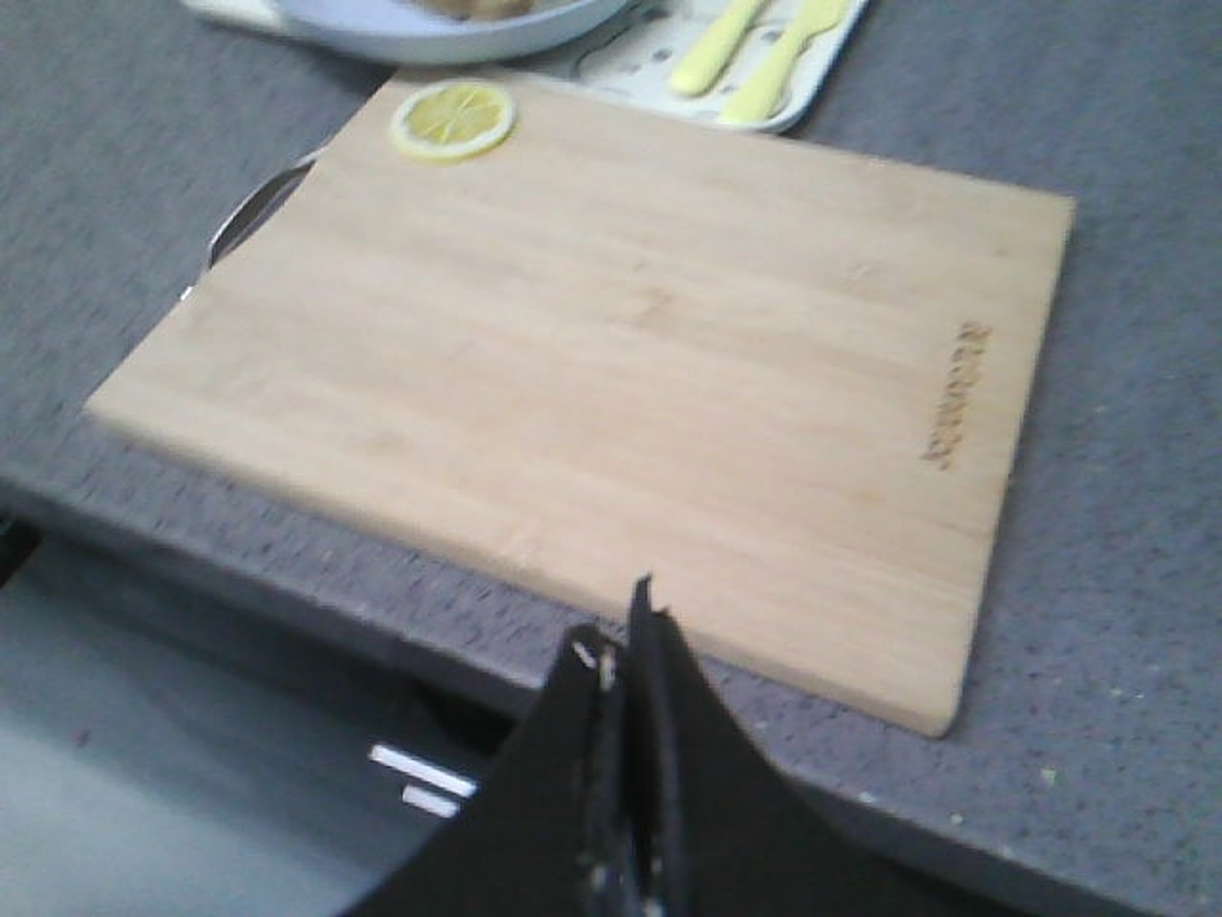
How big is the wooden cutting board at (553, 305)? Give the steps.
True size ≈ 31.8 cm
Opposite edges: (285, 208), (1006, 470)
Size in the image = √((1006 - 285)² + (470 - 208)²) = 767 px
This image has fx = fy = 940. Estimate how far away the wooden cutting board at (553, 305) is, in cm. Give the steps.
Depth = focal length × true size / size in the image = 940 × 31.8 / 767 = 39.0 cm
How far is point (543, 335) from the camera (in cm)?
37.1
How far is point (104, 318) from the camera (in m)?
0.412
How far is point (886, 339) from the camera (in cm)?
35.9
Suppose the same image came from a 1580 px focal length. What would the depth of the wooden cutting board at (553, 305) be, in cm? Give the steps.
Depth = focal length × true size / size in the image = 1580 × 31.8 / 767 = 65.5 cm
